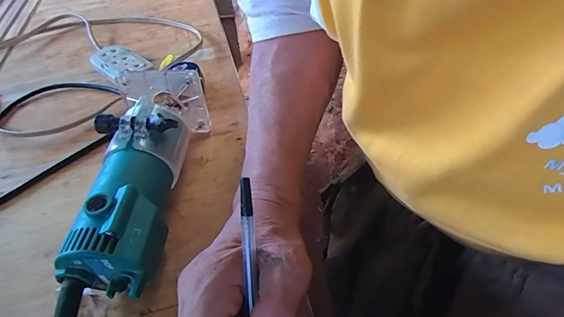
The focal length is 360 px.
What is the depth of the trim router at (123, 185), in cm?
34.6
